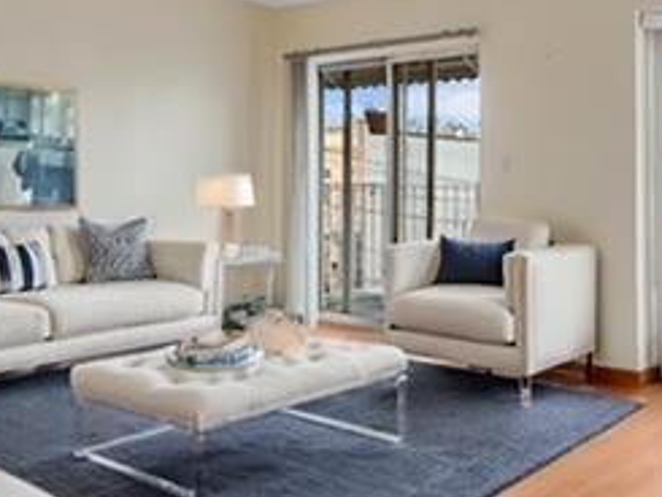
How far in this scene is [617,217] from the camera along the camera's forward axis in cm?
460

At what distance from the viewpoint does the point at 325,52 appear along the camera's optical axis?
6.27 m

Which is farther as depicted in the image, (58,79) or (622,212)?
(58,79)

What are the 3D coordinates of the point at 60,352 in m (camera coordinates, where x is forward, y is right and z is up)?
(4.95, -1.41, -0.54)

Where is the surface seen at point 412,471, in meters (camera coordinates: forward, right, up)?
(3.40, 0.34, -0.87)

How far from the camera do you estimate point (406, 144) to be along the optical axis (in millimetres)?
6128

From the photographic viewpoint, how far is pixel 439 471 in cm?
338

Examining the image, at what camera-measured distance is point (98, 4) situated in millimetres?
5763

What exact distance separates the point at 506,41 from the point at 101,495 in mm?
3396

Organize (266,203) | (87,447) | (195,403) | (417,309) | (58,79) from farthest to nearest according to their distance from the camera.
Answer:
(266,203) > (58,79) > (417,309) > (87,447) > (195,403)

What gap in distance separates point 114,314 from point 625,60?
10.7 ft

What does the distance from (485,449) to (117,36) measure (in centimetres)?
385

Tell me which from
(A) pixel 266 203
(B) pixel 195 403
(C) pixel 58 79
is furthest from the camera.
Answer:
(A) pixel 266 203

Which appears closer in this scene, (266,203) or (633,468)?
(633,468)

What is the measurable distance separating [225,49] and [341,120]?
103 centimetres

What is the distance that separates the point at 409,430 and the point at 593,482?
939 mm

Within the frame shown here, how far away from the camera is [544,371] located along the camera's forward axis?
473 centimetres

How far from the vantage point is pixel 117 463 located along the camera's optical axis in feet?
12.0

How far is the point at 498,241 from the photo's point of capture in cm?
490

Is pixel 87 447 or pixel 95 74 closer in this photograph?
pixel 87 447

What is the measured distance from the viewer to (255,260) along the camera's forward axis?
5978 mm

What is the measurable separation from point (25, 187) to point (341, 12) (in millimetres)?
2437

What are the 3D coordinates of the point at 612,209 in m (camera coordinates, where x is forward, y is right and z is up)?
(4.63, 1.64, 0.22)
